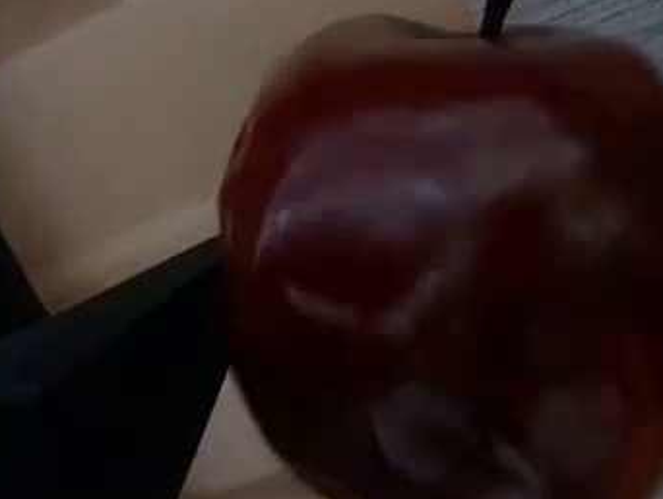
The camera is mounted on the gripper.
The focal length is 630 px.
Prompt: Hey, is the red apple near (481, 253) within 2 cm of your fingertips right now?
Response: No.

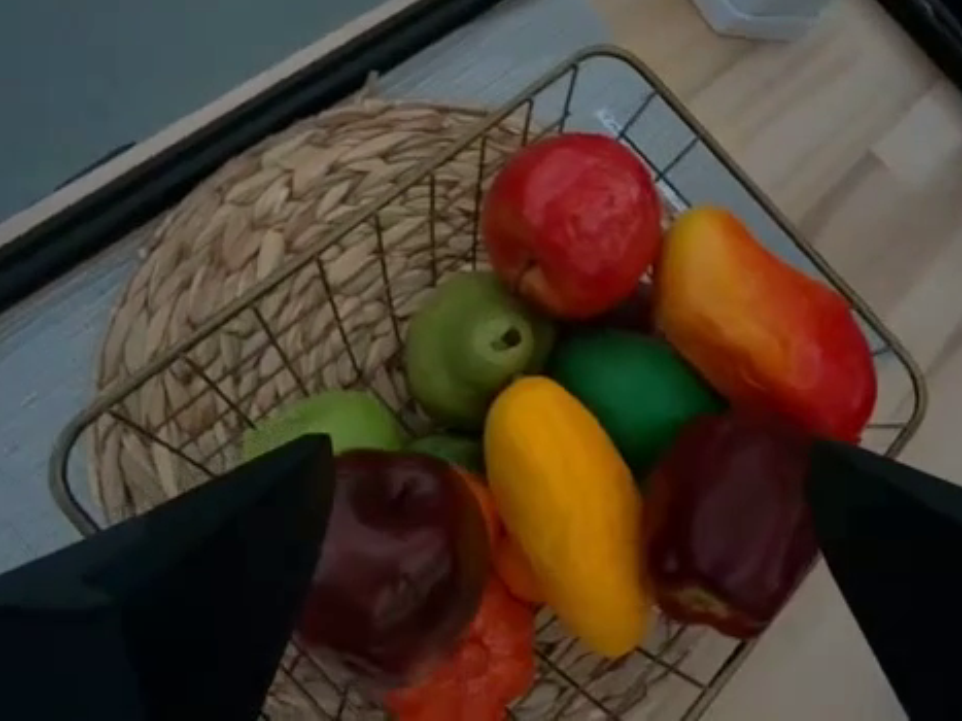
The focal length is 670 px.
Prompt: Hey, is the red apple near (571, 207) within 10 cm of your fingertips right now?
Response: No.

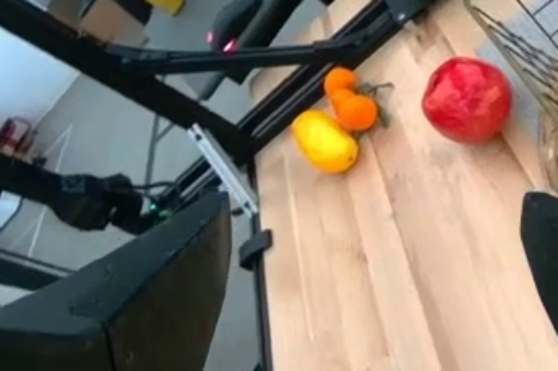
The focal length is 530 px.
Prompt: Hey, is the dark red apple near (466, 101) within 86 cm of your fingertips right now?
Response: Yes.

